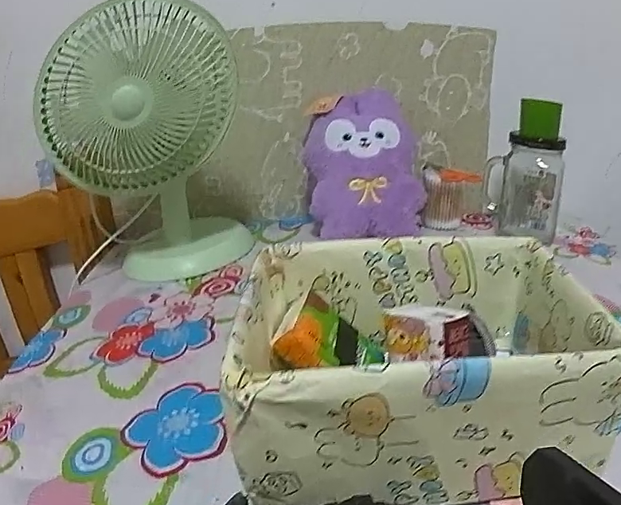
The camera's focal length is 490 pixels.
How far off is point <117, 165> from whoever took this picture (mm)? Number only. 473
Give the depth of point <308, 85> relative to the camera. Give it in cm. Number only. 65.9
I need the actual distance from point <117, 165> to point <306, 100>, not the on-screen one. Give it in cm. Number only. 29.2
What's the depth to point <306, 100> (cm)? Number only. 66.7
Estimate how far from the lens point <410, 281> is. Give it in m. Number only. 0.334
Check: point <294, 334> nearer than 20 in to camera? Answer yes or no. Yes.
